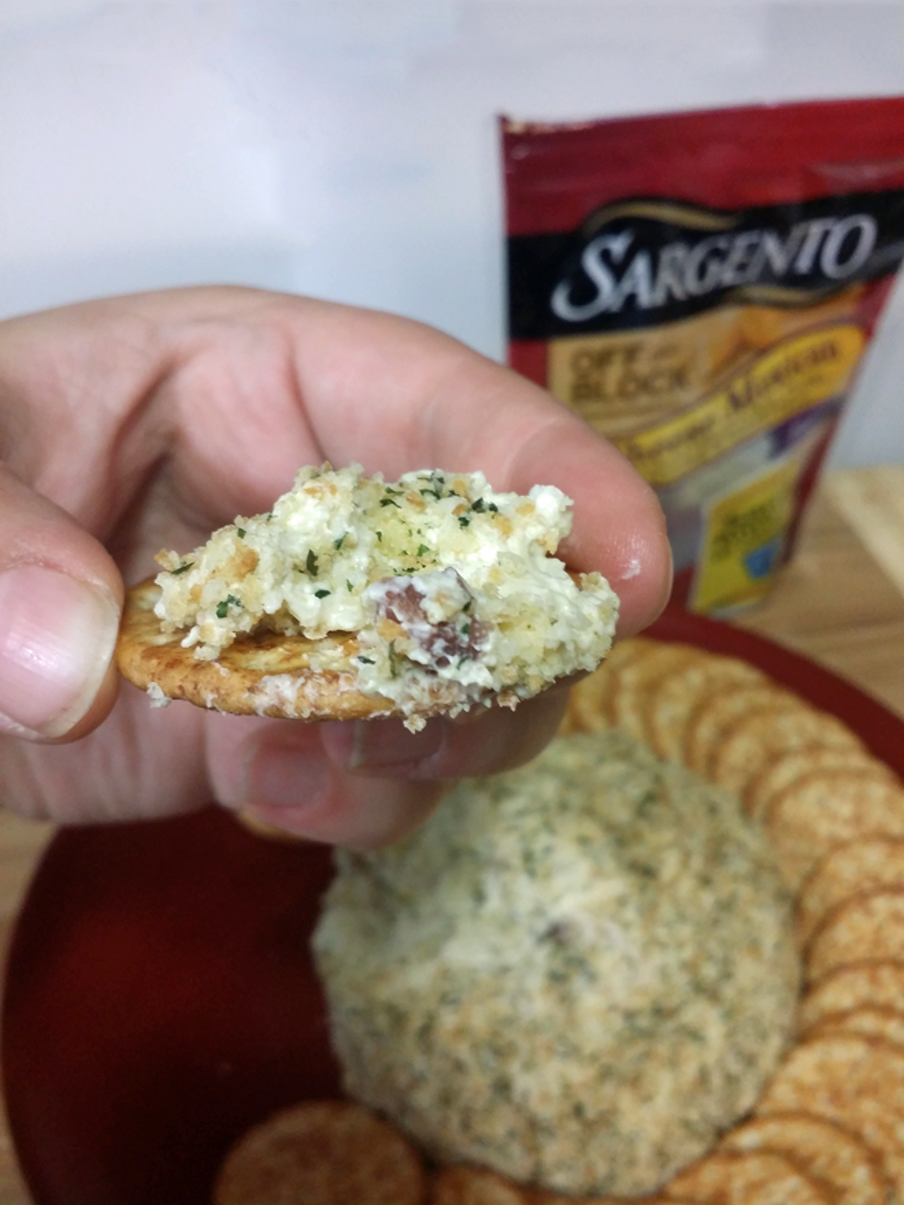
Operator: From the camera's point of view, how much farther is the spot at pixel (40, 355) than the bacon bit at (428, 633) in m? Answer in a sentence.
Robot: Relative to the camera, the spot at pixel (40, 355) is deeper than the bacon bit at (428, 633) by 0.065 m.
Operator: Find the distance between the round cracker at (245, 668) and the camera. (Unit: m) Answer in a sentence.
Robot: The distance between the camera and the round cracker at (245, 668) comes out to 0.143 m.
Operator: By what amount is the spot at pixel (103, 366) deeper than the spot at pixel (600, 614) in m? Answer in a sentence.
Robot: Measured from the camera, the spot at pixel (103, 366) sits behind the spot at pixel (600, 614) by 0.061 m.
